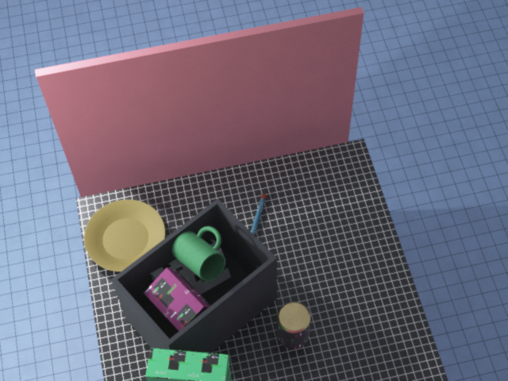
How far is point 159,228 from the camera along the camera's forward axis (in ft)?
7.460

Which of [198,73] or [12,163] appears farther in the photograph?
[12,163]

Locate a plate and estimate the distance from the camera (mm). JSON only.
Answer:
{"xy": [122, 233], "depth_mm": 2285}

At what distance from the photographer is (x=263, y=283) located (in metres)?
2.057

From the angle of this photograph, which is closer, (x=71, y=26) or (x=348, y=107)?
(x=348, y=107)

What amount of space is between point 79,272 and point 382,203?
1.149m

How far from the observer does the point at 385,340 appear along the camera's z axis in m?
2.136

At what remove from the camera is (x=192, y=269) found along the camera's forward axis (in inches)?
78.64

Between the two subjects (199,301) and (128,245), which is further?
(128,245)

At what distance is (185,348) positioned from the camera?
1988mm

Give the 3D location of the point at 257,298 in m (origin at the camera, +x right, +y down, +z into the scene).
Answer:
(0.008, 0.244, 2.093)

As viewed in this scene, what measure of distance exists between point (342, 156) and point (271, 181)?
7.83 inches

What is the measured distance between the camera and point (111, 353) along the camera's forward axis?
6.999 ft

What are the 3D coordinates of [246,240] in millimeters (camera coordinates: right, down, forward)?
(-17, 113, 2069)

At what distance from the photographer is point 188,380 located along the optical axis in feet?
6.159

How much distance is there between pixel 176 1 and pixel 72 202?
944 mm

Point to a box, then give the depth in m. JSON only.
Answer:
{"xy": [176, 298], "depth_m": 1.979}

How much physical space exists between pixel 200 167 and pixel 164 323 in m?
0.584

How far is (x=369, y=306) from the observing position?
2178 millimetres
